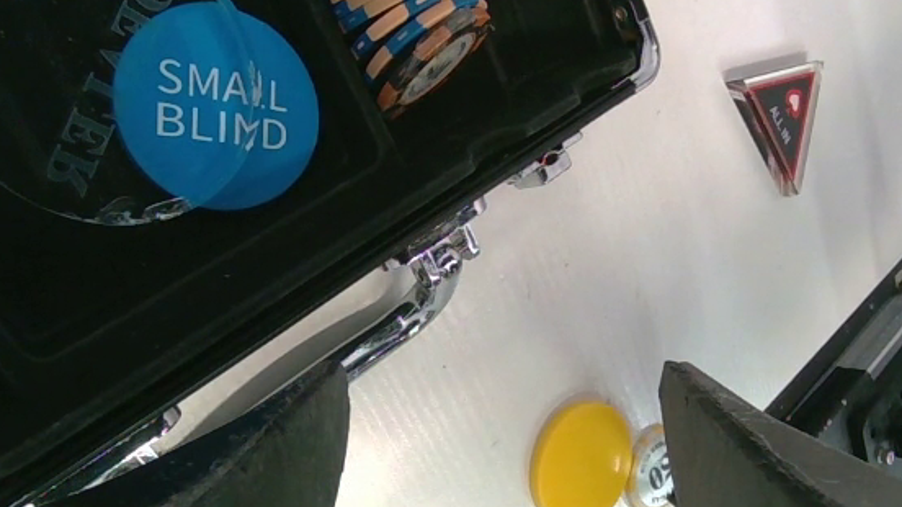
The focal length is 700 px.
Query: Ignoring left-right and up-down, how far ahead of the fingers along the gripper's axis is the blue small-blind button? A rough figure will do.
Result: 6 centimetres
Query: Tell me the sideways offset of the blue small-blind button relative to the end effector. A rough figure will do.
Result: 7 centimetres to the left
